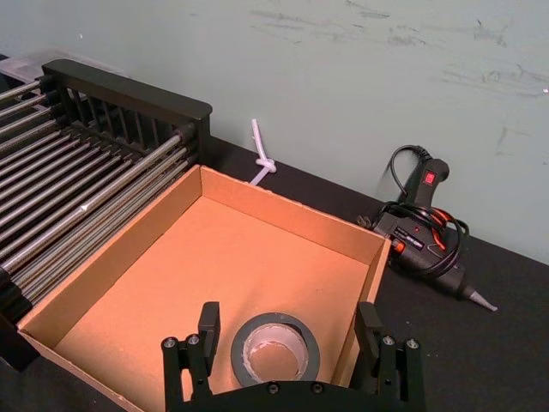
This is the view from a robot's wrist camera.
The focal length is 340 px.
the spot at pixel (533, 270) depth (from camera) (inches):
13.1
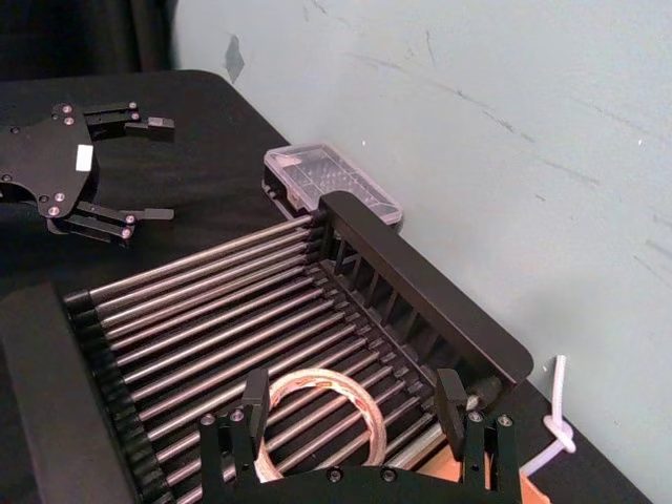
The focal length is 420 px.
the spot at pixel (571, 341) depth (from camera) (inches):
12.9
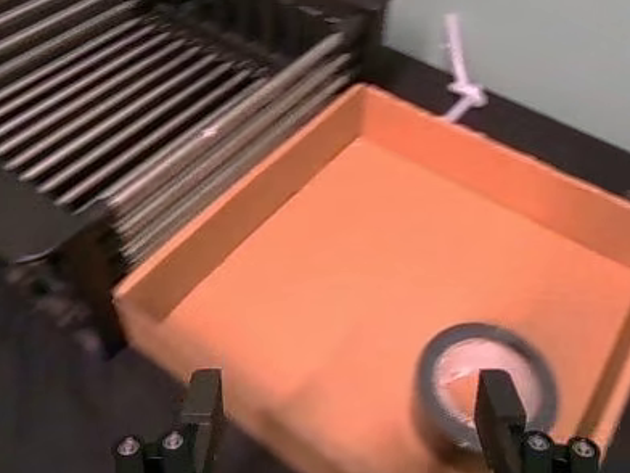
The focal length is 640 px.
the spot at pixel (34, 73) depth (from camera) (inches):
17.0
